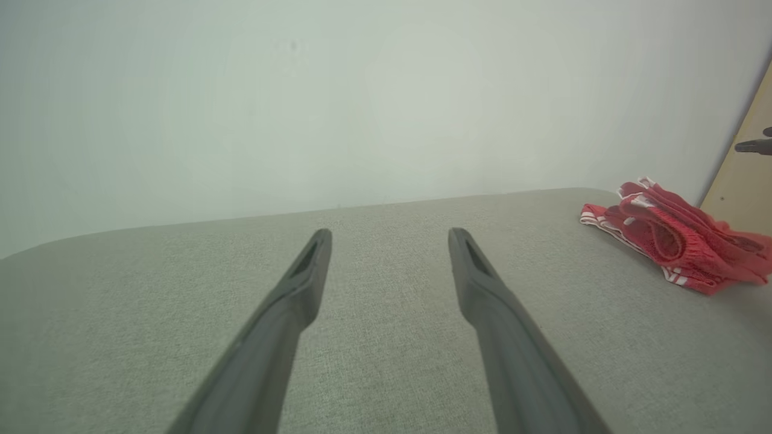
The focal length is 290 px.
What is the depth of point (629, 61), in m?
0.715
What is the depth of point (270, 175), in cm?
59.0
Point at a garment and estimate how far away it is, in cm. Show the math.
Location: (675, 242)
Endpoints: (663, 271), (693, 206)
Apparent size = sqrt((693 - 663)^2 + (271 - 206)^2) = 72 px
Actual size ≈ 8.1 cm
Distance = focal length * actual size / apparent size = 290 * 8.1 / 72 = 32.6 cm
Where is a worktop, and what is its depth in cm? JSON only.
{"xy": [120, 289], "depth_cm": 27.6}
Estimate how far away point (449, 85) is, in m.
0.616
